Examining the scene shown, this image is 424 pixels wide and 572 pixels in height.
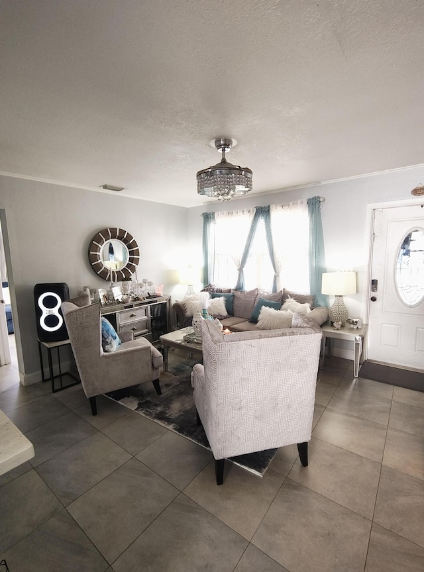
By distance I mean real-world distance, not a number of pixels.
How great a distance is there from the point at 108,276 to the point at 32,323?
1195mm

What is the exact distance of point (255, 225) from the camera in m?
4.56

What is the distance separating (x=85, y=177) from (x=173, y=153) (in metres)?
1.44

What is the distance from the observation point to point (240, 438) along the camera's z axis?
1.79 metres

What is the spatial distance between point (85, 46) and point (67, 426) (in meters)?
2.86

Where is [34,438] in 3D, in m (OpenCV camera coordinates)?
(-1.58, 1.35, 2.36)

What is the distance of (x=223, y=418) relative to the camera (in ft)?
5.65

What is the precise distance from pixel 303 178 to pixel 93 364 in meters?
3.44

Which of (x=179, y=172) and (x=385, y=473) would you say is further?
(x=179, y=172)

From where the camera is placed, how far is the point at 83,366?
2570 mm

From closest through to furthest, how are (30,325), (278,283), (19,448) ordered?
(19,448)
(30,325)
(278,283)

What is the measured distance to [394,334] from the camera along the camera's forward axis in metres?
3.55

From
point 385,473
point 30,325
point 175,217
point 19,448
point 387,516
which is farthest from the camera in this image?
point 175,217

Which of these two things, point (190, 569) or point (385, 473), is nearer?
point (190, 569)

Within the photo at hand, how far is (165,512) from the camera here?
165 cm

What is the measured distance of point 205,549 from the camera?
1.44 metres

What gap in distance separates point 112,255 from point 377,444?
397cm

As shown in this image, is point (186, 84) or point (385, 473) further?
point (385, 473)

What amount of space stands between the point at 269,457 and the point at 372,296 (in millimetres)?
2613

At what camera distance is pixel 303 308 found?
371 centimetres

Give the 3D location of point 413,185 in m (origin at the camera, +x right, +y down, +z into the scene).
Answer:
(2.44, -1.21, 3.22)

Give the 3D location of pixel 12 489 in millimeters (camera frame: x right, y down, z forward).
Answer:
(-1401, 1429, 1868)

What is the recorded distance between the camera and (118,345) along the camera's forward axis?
10.1 ft
